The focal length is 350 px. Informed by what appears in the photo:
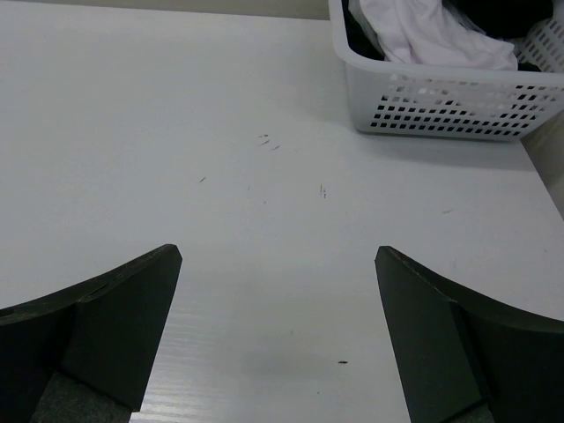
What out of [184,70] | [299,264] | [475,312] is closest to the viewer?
[475,312]

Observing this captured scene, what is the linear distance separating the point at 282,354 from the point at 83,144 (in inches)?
11.40

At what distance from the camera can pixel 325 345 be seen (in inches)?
9.66

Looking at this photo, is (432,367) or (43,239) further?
(43,239)

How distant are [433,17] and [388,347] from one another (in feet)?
1.10

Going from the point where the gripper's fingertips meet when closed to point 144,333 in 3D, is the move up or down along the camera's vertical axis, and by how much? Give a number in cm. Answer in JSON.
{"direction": "down", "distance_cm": 2.3}

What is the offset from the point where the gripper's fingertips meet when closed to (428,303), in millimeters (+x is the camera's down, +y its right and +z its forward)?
(7, 44, -55)

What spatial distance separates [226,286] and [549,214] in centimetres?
30.6

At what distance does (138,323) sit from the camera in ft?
0.36

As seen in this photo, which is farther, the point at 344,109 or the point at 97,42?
the point at 97,42

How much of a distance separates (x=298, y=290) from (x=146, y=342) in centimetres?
16.2

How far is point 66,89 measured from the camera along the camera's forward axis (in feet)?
1.33

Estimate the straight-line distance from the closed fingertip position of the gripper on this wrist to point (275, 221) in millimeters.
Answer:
158

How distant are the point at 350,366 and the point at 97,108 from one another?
0.37 meters

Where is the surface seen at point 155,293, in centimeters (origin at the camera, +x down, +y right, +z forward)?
(3.1, -4.9, 12.5)

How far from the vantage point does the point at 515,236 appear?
1.011ft

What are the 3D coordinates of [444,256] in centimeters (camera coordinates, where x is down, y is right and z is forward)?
(4.0, 13.2, 29.3)

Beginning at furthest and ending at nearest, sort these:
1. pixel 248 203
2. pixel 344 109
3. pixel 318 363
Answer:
pixel 344 109
pixel 248 203
pixel 318 363

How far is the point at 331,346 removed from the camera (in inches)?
9.65

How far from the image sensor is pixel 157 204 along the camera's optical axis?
312mm

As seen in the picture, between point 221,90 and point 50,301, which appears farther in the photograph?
point 221,90

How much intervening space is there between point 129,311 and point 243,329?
0.15 metres

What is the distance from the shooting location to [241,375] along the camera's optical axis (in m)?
0.23

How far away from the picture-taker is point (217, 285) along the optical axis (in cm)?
26.9

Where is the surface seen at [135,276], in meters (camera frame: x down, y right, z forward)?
(0.021, -0.049, 0.109)

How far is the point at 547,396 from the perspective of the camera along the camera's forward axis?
5.5 cm

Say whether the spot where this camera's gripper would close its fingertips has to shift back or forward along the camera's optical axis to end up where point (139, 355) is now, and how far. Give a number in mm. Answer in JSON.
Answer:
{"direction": "back", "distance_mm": 37}
